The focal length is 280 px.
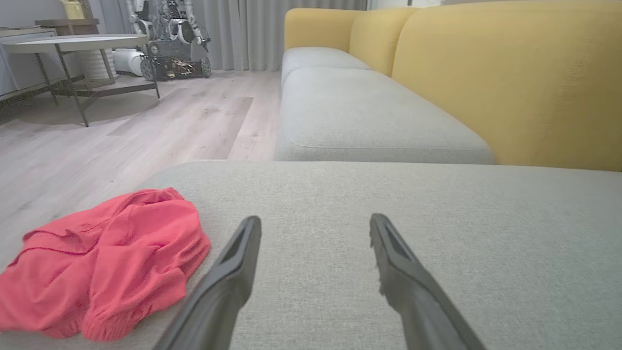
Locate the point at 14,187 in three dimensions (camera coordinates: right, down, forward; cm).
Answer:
(-120.0, 4.6, 108.5)

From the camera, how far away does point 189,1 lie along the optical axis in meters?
2.97

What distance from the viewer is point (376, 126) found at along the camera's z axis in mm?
737

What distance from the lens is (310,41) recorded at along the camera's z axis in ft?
9.28

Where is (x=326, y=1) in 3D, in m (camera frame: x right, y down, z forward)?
(0.186, -2.062, 3.462)

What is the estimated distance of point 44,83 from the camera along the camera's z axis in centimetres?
201.6

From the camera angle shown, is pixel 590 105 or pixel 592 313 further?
pixel 590 105

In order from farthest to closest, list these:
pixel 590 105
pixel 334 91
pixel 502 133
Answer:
pixel 334 91 > pixel 502 133 > pixel 590 105

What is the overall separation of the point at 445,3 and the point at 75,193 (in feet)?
6.95

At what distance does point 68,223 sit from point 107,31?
403.9 centimetres

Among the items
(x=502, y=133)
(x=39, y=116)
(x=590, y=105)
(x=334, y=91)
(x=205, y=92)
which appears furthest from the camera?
(x=205, y=92)

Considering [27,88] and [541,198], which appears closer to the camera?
[541,198]

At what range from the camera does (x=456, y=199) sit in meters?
0.39

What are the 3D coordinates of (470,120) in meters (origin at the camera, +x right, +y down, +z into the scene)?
(0.504, -0.170, 0.881)

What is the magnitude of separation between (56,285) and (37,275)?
0.03 meters

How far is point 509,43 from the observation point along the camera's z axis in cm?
74.9

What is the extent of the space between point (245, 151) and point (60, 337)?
4.165 feet

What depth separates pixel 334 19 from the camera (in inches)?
106.18

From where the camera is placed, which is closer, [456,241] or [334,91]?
[456,241]

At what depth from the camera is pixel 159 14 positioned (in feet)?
10.08

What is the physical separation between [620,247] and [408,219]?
250 mm

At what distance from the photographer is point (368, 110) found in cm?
82.8

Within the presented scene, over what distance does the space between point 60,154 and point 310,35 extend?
7.454ft
